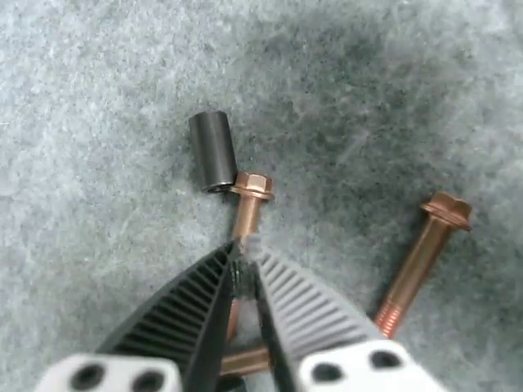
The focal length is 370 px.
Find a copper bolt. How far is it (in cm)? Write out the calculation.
Location: (449, 212)
Opposite edges: (381, 305), (458, 199)
Apparent size = sqrt((458 - 381)**2 + (305 - 199)**2) = 131 px
Real size ~ 4.8 cm
Depth = focal length * real size / apparent size = 370 * 4.8 / 131 = 13.6 cm
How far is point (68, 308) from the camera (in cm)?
18.2
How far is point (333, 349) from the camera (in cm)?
7.7
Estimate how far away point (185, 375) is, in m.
0.076
